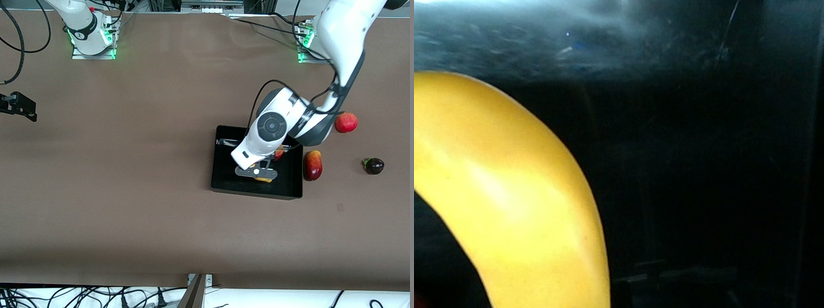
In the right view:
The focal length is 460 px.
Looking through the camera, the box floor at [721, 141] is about 0.23m away.
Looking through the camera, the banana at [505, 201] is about 0.11m away.
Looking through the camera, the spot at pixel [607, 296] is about 0.13m away.
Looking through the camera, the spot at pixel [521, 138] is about 0.12m away.
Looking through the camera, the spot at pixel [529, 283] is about 0.12m away.
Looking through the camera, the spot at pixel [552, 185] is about 0.12m away.
